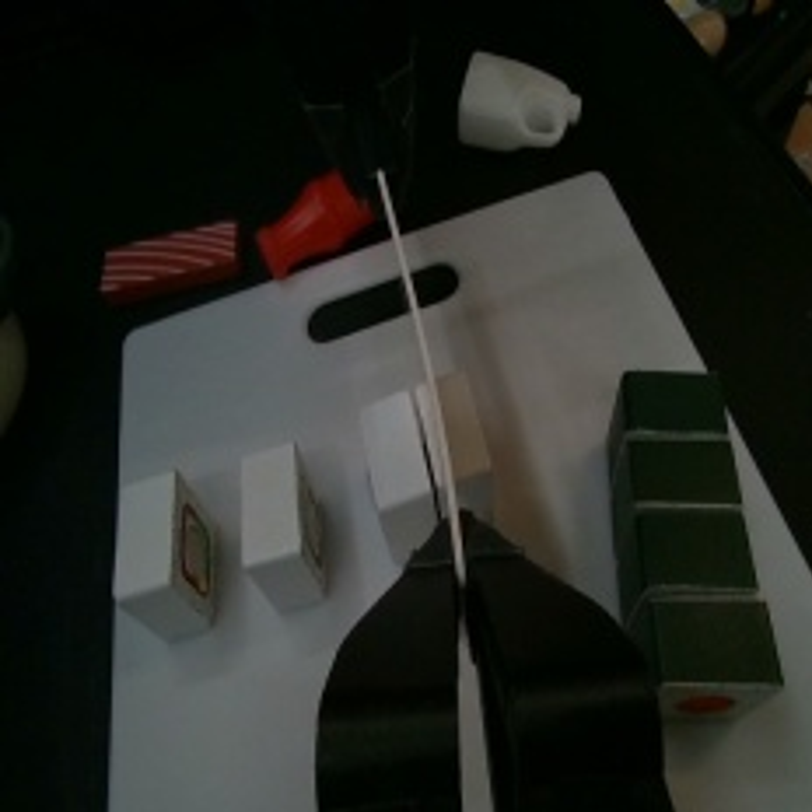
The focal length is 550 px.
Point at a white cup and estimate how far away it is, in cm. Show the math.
Location: (519, 103)
Edges: (459, 94), (575, 123)
Apparent size = sqrt((575 - 459)^2 + (123 - 94)^2) = 120 px
True size ≈ 6.8 cm
Depth = focal length * true size / apparent size = 550 * 6.8 / 120 = 31.2 cm
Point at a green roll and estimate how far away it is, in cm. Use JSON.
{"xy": [684, 530], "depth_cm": 18.0}
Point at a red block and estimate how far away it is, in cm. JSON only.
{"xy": [313, 229], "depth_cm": 28.3}
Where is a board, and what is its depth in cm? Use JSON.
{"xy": [614, 285], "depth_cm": 27.2}
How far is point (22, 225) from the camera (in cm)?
33.1
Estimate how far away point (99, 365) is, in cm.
28.1
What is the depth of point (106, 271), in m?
0.296
